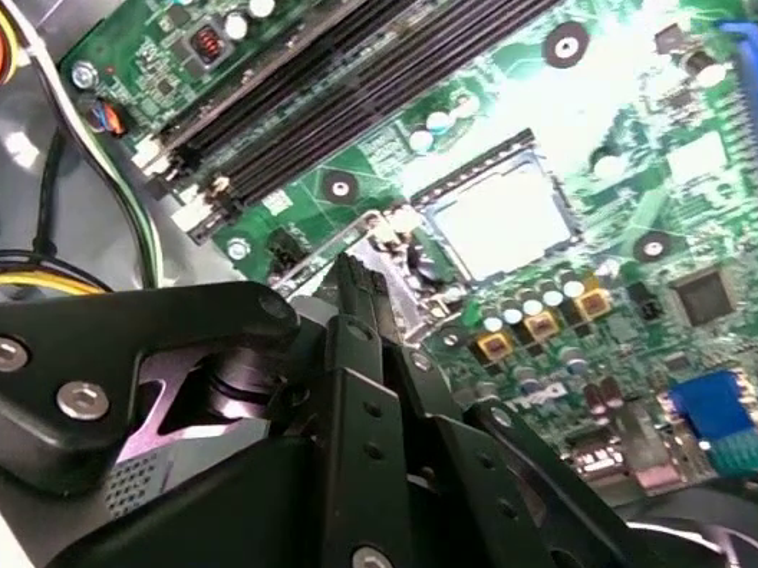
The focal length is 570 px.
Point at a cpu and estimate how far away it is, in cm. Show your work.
Location: (506, 220)
Edge pixels: (455, 250), (551, 197)
Apparent size = √((551 − 455)² + (250 − 197)²) = 110 px
True size ≈ 3.3 cm
Depth = focal length × true size / apparent size = 570 × 3.3 / 110 = 17.1 cm
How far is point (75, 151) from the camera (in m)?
0.198
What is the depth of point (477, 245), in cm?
18.7
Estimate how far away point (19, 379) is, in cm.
7.0
